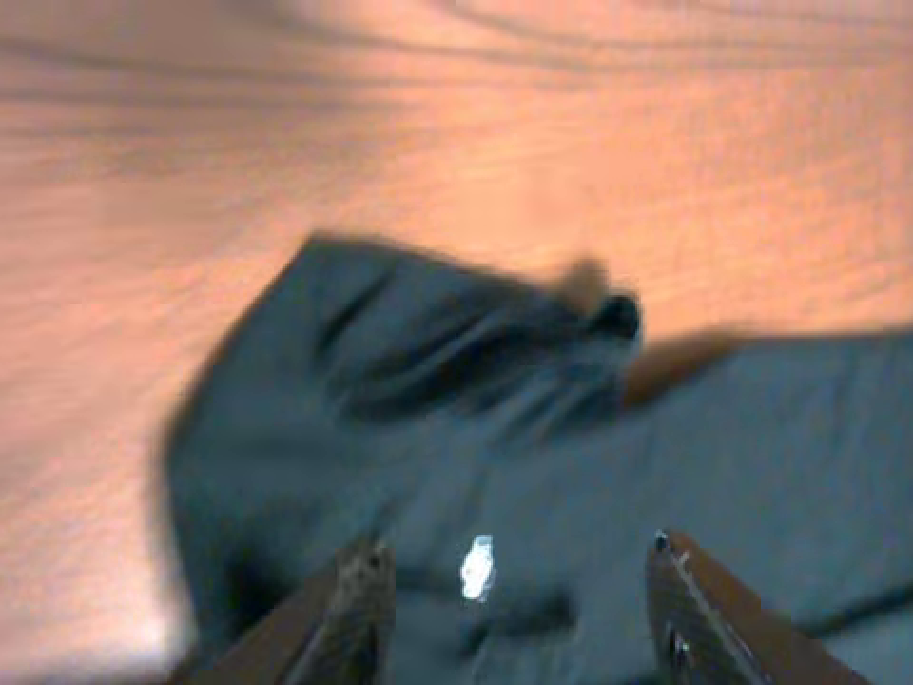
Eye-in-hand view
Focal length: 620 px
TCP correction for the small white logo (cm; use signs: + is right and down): [-2.0, +14.4]
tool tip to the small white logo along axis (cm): 13.5
